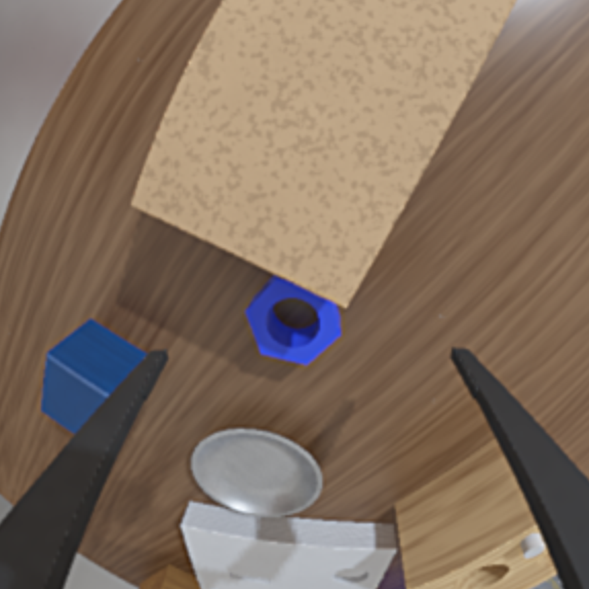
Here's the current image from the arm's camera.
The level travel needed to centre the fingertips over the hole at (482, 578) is 18 centimetres.
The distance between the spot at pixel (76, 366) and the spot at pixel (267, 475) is 14 centimetres.
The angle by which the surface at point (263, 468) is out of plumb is 90°.
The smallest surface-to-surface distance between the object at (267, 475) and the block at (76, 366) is 5 centimetres.
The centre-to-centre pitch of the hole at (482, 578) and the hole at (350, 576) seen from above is 11 centimetres.
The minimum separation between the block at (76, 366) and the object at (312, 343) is 7 centimetres.
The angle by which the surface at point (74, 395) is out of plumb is 90°.
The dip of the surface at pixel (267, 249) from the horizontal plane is 0°.
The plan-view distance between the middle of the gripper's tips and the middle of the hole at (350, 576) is 23 centimetres.
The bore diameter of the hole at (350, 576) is 3 centimetres.
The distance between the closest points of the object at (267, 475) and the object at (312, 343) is 5 centimetres.
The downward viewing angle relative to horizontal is 69°.
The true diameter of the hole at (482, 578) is 4 centimetres.
